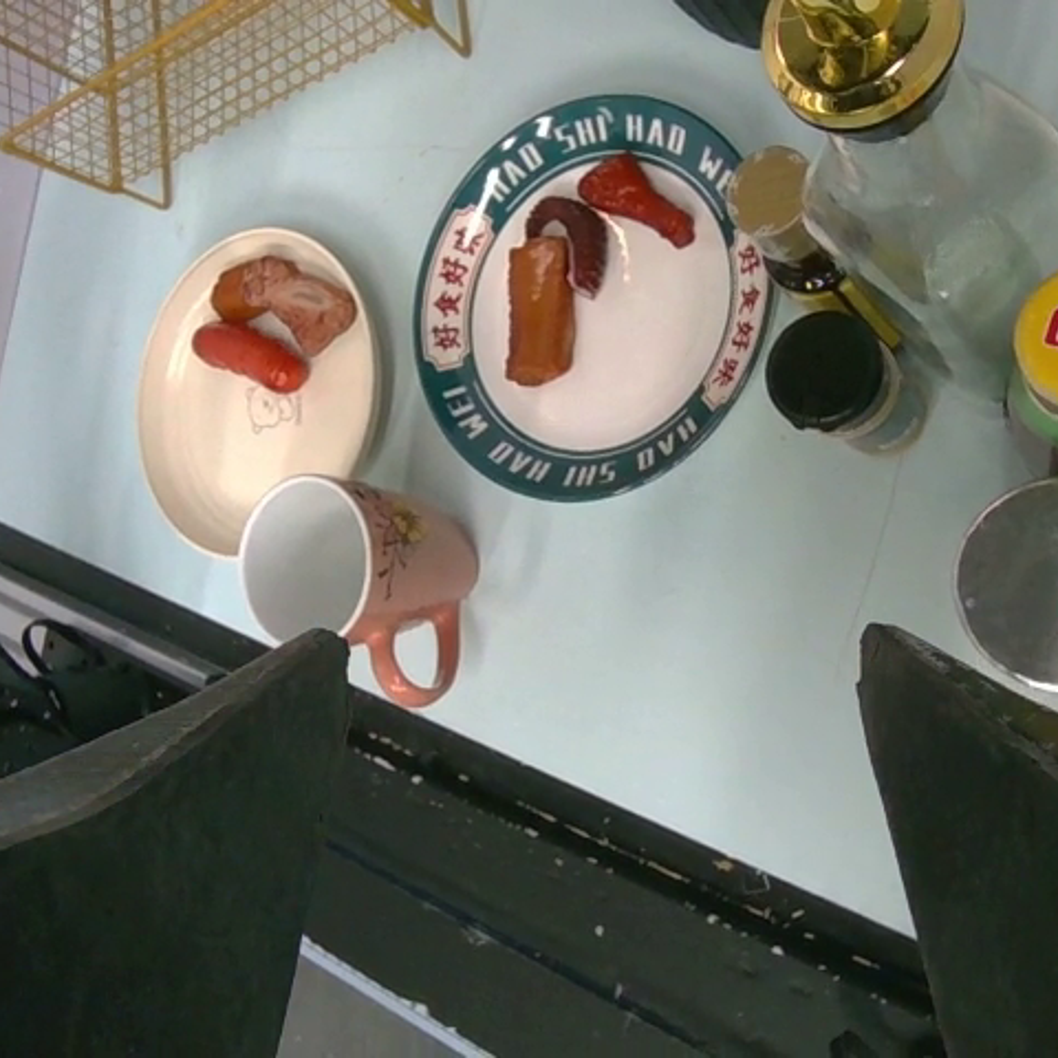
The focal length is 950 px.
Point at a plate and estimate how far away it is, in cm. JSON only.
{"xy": [580, 439], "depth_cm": 47.8}
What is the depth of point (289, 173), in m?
0.592
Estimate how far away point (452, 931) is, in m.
0.503
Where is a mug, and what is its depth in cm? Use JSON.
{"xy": [333, 571], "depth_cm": 46.5}
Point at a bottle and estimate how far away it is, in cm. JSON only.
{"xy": [937, 181], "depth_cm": 20.0}
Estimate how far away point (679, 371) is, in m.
0.455
